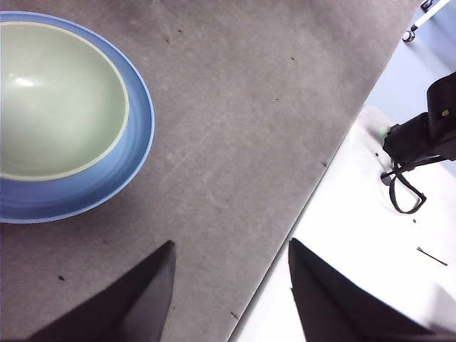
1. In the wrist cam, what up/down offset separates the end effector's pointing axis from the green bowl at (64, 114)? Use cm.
1.9 cm up
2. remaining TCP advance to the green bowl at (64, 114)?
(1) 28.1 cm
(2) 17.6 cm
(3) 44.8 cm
(2)
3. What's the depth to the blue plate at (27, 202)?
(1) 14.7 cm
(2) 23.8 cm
(2)
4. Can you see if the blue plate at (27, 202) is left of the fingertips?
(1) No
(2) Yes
(2)
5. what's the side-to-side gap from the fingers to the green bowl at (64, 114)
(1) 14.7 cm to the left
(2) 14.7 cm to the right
(1)
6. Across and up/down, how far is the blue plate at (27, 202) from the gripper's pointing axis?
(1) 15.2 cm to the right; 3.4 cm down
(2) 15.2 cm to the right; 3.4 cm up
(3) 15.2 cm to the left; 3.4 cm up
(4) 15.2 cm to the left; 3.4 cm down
(4)
